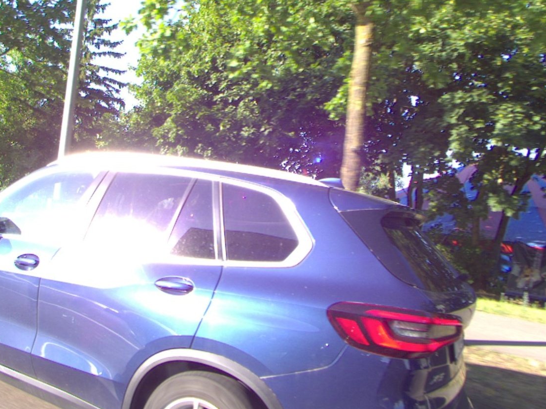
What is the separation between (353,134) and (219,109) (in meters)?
10.7

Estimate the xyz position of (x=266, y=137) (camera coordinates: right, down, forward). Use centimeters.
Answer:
(-23, -192, 1460)

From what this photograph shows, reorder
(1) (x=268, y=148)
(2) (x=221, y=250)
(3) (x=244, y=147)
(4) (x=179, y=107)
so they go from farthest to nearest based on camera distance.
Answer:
(4) (x=179, y=107) > (3) (x=244, y=147) > (1) (x=268, y=148) > (2) (x=221, y=250)

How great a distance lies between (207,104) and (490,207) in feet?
31.8

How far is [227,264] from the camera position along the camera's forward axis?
2310 millimetres

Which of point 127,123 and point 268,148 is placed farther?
point 127,123

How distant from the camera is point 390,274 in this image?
6.93 ft

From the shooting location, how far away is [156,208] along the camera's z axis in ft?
8.66

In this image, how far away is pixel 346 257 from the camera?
228 centimetres

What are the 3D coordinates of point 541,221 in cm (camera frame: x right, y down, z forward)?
(1194, 73, 2360)

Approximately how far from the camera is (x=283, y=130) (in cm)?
1357

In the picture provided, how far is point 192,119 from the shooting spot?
1633 centimetres

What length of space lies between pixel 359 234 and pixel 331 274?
9.1 inches

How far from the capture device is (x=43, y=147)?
24553mm

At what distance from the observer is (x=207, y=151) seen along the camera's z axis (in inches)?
636

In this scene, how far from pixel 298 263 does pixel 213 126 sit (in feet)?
46.0

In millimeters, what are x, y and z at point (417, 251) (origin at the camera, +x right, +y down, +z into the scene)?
(598, 191, 2135)

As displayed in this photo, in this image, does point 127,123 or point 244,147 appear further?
point 127,123

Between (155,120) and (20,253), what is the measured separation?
1547cm

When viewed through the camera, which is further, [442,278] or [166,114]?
[166,114]

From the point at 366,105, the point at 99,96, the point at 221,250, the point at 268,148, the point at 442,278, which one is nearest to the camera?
the point at 442,278

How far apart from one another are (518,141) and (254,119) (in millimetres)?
7725

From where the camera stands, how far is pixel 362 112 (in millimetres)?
5994
